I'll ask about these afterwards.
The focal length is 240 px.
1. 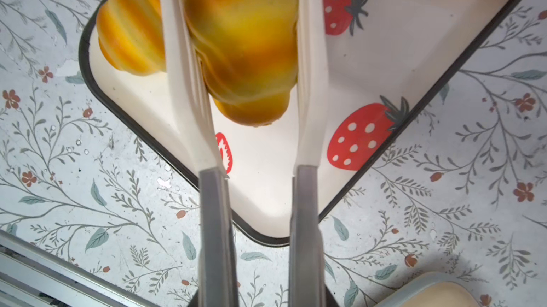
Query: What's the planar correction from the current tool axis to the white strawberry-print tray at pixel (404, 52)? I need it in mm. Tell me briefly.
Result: Adjust 123 mm to the right and 71 mm up.
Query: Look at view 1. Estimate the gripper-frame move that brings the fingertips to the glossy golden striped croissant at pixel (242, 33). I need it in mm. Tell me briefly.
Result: Head 9 mm to the left, 87 mm up and 42 mm forward.
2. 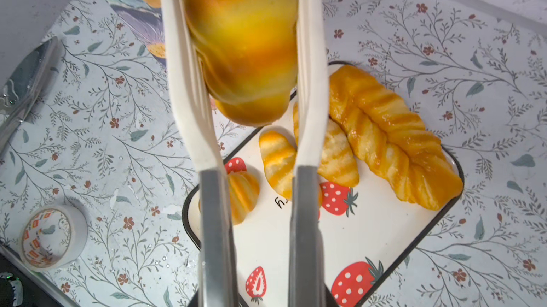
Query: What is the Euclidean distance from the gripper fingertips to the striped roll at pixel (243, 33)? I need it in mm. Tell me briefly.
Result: 96 mm from the fingertips.
